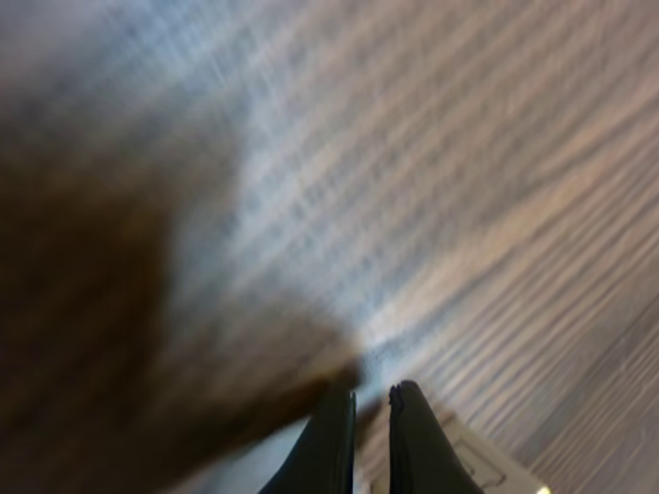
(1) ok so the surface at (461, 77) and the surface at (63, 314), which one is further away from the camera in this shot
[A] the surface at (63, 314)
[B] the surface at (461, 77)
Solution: B
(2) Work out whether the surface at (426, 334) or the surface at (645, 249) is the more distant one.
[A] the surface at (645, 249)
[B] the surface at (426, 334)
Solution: A
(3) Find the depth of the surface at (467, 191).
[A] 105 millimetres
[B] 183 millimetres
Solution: A
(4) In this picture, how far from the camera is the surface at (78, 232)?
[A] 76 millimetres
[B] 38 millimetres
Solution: A
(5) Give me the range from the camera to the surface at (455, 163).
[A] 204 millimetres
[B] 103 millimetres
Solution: B
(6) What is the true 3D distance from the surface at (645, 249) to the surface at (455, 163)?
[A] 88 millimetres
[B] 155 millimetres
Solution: A
